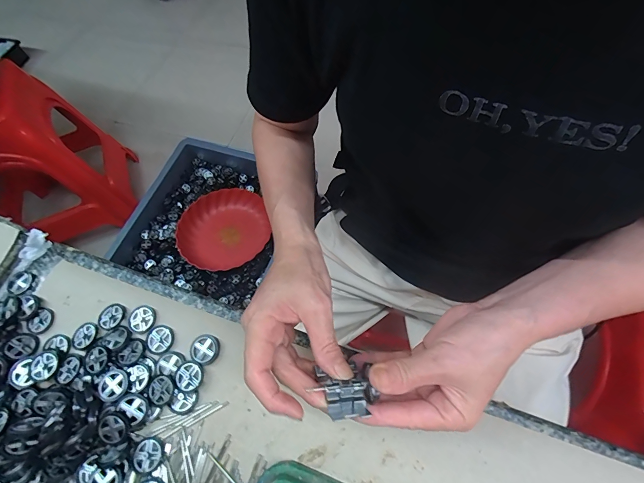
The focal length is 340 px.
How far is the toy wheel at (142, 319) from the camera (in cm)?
34.3
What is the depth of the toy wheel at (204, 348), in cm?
32.3
